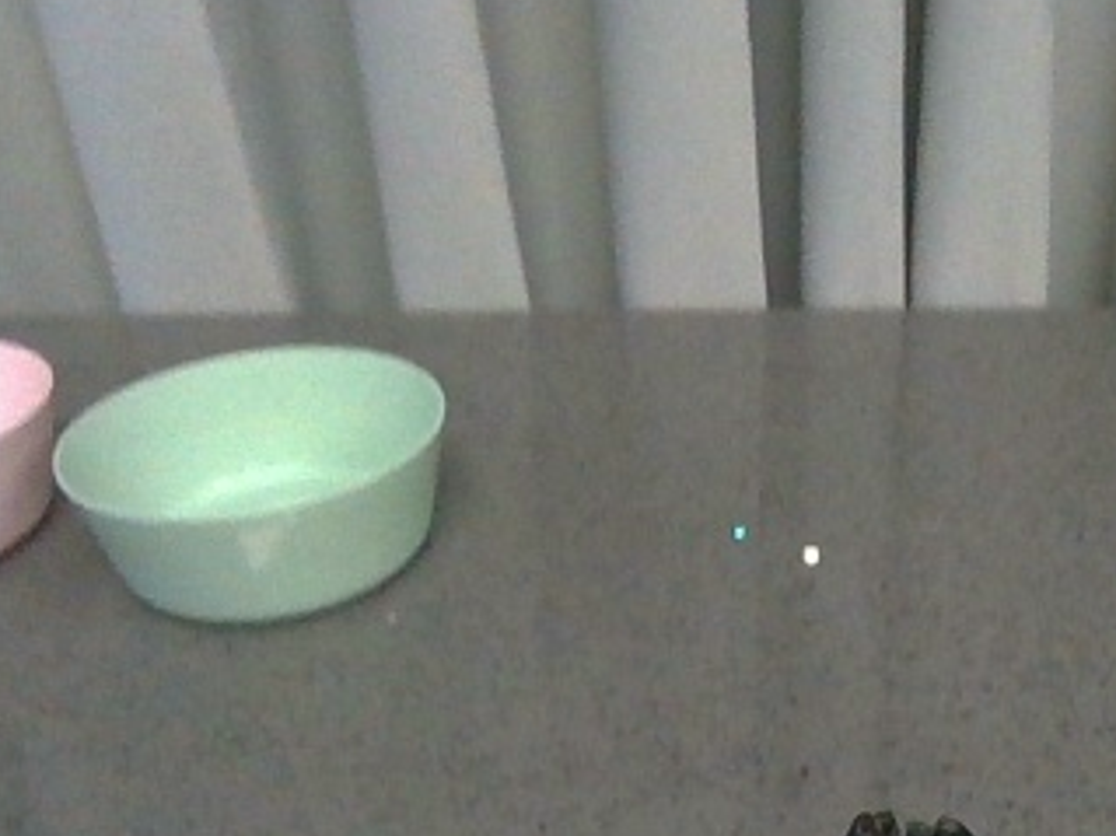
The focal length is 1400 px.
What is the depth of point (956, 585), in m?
0.44
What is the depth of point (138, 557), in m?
0.40
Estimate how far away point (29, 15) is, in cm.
60.1
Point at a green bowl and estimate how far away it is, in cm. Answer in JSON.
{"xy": [327, 456], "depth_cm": 49.7}
